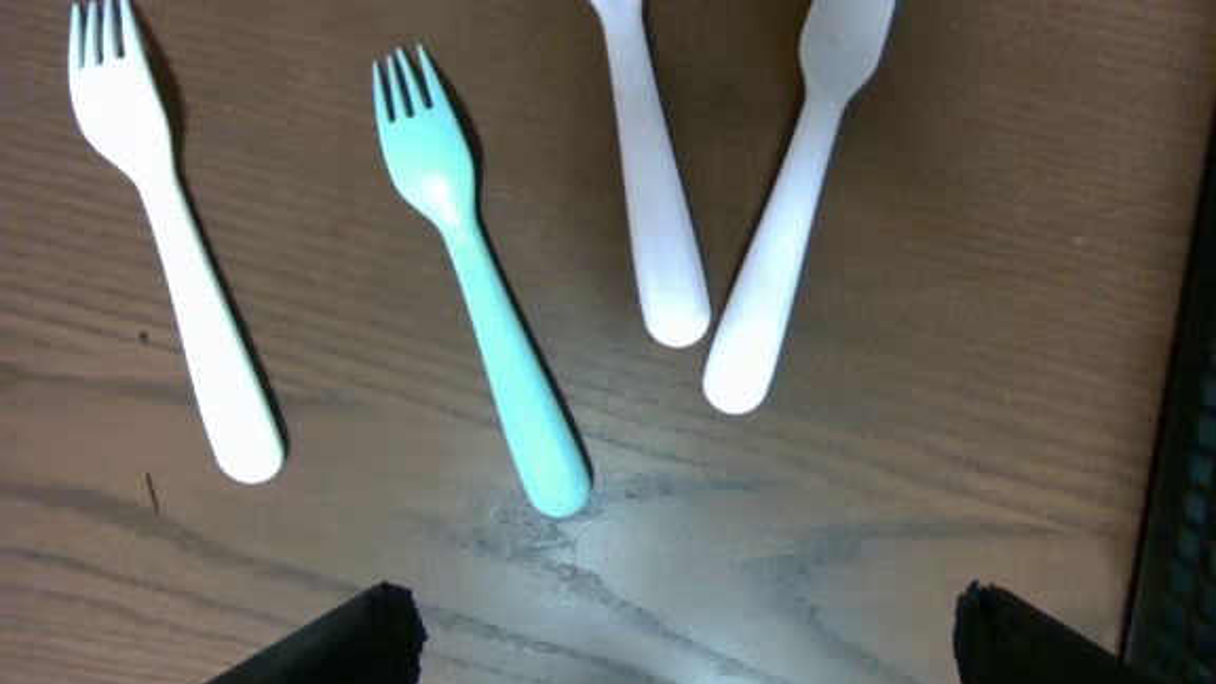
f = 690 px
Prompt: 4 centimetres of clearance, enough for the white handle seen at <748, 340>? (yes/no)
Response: yes

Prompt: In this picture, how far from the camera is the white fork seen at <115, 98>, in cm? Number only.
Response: 21

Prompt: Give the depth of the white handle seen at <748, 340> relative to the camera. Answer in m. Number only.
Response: 0.23

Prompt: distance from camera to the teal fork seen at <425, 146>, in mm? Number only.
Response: 211

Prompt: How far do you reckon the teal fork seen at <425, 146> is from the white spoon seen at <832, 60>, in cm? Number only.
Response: 13

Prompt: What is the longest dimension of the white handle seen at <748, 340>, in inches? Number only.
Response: 4

